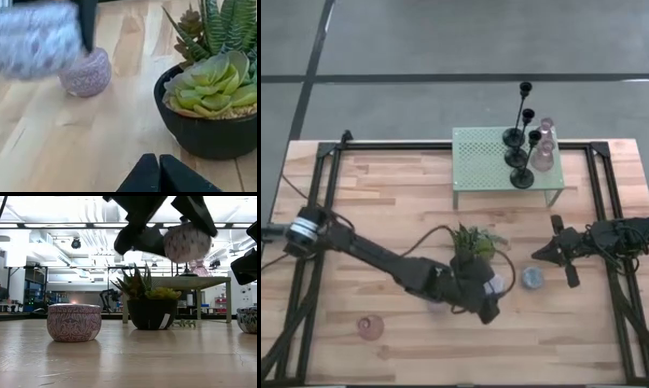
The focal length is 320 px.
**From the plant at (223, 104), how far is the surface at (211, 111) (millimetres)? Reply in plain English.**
About 9 mm apart.

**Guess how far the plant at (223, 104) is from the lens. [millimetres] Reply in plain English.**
Approximately 216 mm.

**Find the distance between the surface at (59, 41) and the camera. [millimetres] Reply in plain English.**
I'd estimate 186 mm.

